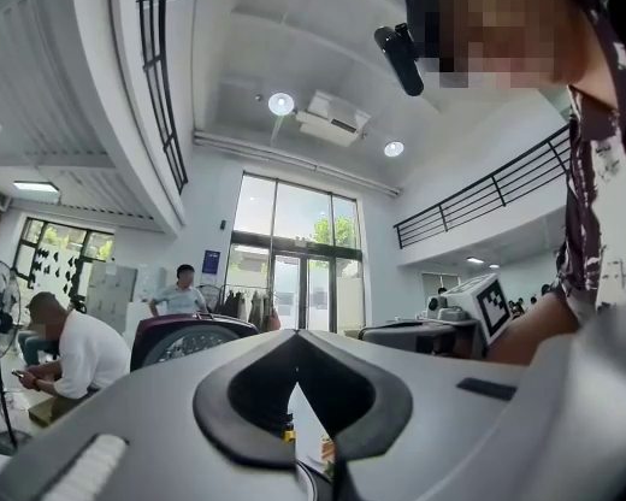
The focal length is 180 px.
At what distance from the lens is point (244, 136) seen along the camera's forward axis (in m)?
4.02

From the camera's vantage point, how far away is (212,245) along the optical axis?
3.27 m

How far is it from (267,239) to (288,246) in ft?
1.71

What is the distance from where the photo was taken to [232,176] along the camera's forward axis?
3.87 metres

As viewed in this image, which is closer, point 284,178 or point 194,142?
point 194,142

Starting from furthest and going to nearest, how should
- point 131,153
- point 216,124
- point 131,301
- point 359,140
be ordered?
1. point 359,140
2. point 216,124
3. point 131,301
4. point 131,153

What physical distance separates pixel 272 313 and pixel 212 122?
4.81 metres

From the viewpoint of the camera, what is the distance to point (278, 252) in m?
4.13

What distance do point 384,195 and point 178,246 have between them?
20.639 ft

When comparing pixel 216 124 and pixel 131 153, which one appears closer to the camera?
pixel 131 153

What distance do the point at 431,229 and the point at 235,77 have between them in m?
6.16

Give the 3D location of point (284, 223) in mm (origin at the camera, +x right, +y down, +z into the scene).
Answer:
(-693, -671, 4405)

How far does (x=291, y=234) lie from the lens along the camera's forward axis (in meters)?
4.42

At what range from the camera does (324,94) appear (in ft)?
10.28

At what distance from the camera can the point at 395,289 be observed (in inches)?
200.23

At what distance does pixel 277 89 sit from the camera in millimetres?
3309

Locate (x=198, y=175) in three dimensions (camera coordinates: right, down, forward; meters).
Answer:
(-2.602, -1.722, 3.458)
